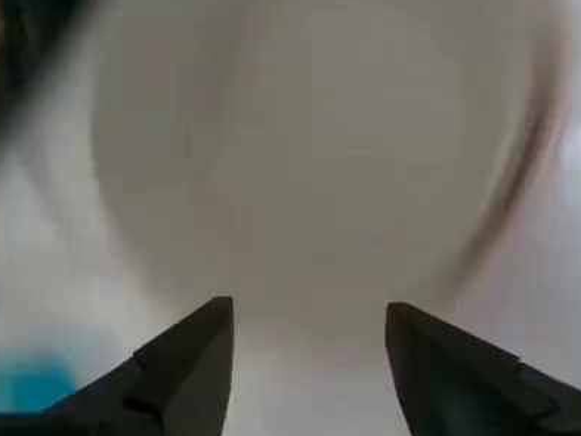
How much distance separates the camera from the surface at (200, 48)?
0.328 m

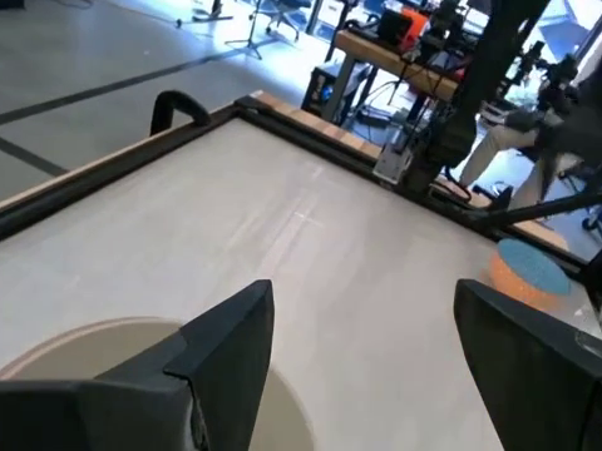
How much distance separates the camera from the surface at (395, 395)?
0.399 m

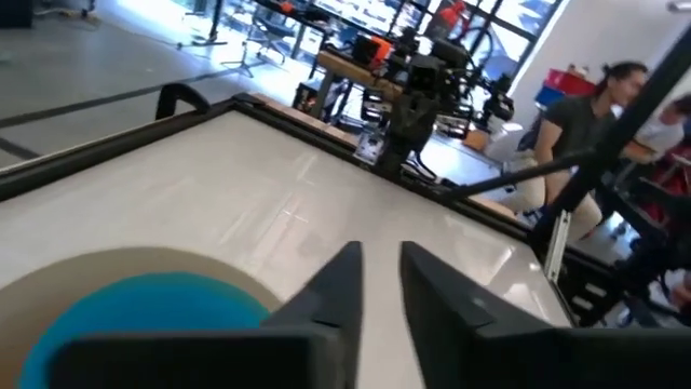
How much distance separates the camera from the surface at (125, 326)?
0.184 m

